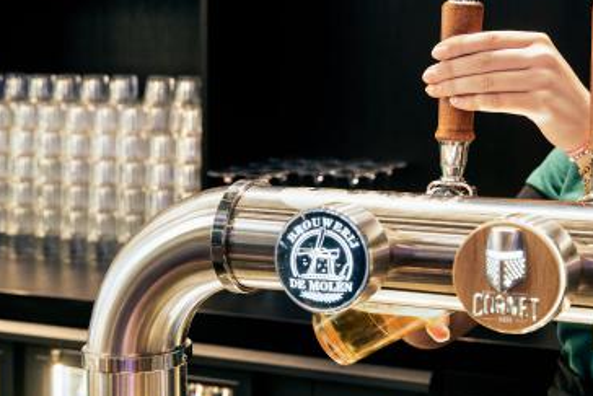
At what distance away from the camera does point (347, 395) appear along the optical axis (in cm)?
258

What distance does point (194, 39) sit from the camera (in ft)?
11.9

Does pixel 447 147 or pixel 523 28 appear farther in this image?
pixel 523 28

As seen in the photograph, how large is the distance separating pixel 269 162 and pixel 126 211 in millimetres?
478

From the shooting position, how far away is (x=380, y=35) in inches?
132

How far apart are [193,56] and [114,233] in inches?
23.7

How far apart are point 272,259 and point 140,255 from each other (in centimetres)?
11

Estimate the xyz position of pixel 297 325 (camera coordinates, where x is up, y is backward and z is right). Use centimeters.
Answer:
(-27, -258, 0)

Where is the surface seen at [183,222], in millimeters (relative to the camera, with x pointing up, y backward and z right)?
(-17, -882, -80)

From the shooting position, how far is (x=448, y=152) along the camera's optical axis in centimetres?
84

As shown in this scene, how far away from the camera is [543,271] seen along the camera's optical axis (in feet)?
2.29

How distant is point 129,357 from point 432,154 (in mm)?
2438

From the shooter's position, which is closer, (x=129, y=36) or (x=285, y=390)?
(x=285, y=390)

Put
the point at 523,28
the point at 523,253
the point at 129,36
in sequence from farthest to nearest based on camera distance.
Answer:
the point at 129,36 > the point at 523,28 > the point at 523,253

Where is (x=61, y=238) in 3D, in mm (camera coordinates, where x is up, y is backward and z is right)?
(-114, -3485, -660)

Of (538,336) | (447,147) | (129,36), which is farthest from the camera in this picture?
(129,36)

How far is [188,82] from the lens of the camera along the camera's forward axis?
3.24m

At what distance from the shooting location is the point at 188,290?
898 mm

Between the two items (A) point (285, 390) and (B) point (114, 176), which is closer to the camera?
(A) point (285, 390)

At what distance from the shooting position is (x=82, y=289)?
9.37 ft

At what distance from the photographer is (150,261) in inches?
35.1

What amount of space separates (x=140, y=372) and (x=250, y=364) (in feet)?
5.62

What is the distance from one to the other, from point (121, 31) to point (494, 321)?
312 centimetres
